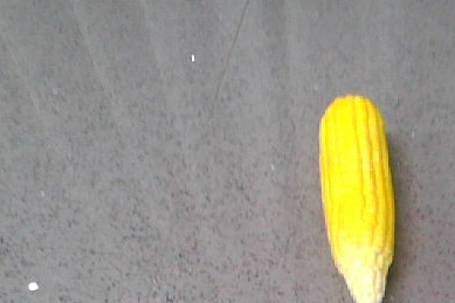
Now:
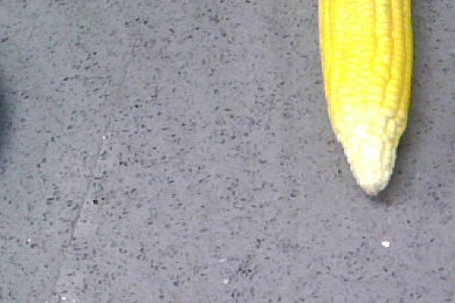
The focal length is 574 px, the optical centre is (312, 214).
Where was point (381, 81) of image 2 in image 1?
[370, 226]
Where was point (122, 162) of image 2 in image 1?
[168, 299]
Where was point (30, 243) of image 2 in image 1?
out of view
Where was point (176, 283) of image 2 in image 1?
out of view
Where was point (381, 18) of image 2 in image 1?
[368, 180]
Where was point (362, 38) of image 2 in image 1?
[353, 195]
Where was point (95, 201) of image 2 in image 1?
out of view
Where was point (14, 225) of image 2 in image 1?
out of view
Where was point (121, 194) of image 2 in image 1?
out of view
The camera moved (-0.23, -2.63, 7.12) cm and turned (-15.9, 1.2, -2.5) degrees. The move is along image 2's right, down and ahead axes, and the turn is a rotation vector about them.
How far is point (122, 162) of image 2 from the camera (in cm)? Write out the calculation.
Same point in image 1: (168, 299)
Lens distortion: small
Without the rotation = (168, 299) rotated by (15.9, -1.2, 2.5) degrees = (155, 132)
Parallax in x = 155 - 122 = 33 px
Pixels from centre = 155 - 312 = -157 px
Depth = (focal length · move right - pixels from centre · move ahead) / parallax = (574 · (-0.23) - (-157) · 7.12) / 33 = (-132.02 - (-1117.84)) / 33 = 985.82 / 33 = 29.9 cm
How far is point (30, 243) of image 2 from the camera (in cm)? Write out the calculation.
Same point in image 1: out of view, so can't triangulate
Depth by eye ≈ 27.2 cm
